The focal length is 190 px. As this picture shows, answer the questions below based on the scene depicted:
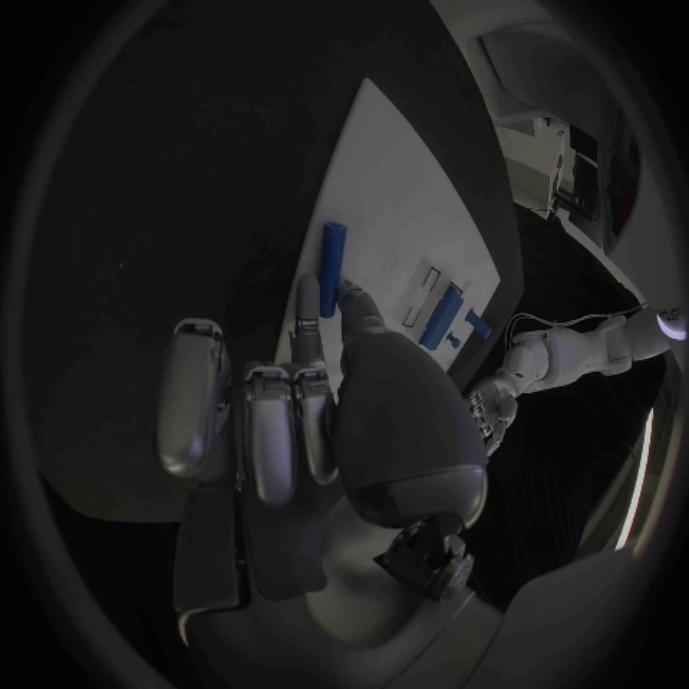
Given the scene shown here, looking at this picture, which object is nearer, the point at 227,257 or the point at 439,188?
the point at 227,257

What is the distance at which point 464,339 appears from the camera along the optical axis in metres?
0.339

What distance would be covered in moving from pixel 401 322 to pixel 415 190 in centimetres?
10.7

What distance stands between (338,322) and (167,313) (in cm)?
12.7

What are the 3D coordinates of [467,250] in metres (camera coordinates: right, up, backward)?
(0.159, 0.094, -0.201)

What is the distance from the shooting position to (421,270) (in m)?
0.178

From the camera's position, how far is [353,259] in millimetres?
136

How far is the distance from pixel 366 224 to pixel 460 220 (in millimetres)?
125

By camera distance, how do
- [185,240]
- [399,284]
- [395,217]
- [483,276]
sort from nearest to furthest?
[185,240]
[395,217]
[399,284]
[483,276]

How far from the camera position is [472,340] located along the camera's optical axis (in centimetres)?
39.4

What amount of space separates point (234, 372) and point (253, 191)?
0.356ft

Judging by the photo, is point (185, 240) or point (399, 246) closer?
point (185, 240)

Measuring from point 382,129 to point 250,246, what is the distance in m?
0.103

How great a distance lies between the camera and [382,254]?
5.76 inches

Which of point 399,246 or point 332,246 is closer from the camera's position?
point 332,246

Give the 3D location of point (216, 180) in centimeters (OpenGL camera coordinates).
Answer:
(-6.4, 6.8, -7.4)

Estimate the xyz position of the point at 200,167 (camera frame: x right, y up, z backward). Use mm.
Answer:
(-71, 71, -66)

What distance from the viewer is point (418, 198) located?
134 millimetres

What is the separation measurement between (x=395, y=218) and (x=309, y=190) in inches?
2.76

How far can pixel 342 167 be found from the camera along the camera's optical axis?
97mm

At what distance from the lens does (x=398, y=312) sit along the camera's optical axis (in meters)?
0.194

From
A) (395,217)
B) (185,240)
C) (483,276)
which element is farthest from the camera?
(483,276)

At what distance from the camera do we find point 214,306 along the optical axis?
10.9 centimetres
